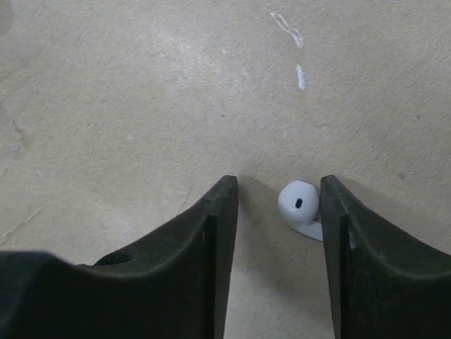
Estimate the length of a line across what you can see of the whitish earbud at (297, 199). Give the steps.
Real size ~ 2.1 cm
Endpoints: (296, 181), (301, 233)
Apparent size = sqrt((301 - 296)**2 + (233 - 181)**2) = 52 px
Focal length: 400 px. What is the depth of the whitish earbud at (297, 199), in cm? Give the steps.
Depth = focal length * real size / apparent size = 400 * 2.1 / 52 = 16.2 cm
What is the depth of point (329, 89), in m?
0.151
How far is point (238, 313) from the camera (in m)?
0.160
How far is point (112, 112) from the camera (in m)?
0.160
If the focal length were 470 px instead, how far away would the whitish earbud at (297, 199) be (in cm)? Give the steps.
Depth = focal length * real size / apparent size = 470 * 2.1 / 52 = 19.0 cm
